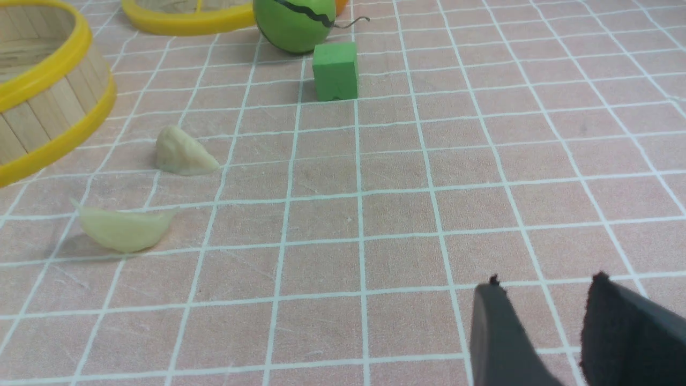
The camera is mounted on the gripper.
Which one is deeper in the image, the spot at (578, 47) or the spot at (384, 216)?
spot at (578, 47)

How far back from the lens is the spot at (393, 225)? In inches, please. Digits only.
12.1

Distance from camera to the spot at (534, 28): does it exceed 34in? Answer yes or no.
No

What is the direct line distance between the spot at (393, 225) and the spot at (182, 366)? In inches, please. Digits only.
5.7

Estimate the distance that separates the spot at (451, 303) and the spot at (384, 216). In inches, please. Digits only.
3.0

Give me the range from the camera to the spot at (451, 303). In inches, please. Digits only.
10.4

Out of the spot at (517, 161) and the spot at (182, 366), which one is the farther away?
spot at (517, 161)

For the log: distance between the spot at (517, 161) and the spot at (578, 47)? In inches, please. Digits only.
7.0

